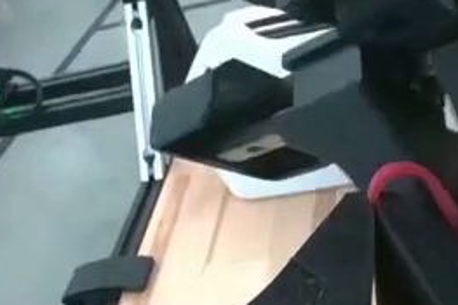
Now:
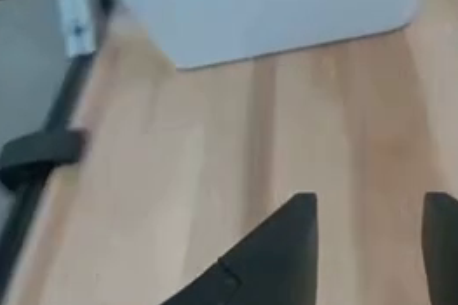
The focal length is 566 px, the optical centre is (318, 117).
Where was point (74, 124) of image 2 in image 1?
[141, 252]
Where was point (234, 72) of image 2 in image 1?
[296, 204]
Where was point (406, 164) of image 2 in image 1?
out of view
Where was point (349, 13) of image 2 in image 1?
hidden
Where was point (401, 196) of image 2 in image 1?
out of view
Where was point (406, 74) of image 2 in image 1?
out of view
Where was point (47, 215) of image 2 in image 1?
out of view
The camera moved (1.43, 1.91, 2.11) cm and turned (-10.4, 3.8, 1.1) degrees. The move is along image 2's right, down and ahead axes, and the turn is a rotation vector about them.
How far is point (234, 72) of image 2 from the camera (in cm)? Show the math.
Same point in image 1: (296, 204)
Lens distortion: small
Corrected for the turn = (296, 204) rotated by (10.4, -3.8, -1.1) degrees = (259, 101)
Parallax in y = 101 − 72 = 29 px
Pixels from centre = 101 − 117 = -16 px
Depth = (focal length × move down − pixels from centre × move ahead) ÷ parallax = (566 × 1.91 − (-16) × 2.11) ÷ 29 = (1081.06 − (-33.76)) ÷ 29 = 1114.82 ÷ 29 = 38.4 cm
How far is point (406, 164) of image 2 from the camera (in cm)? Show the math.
Same point in image 1: out of view, so can't triangulate
Estimated depth ≈ 29.4 cm
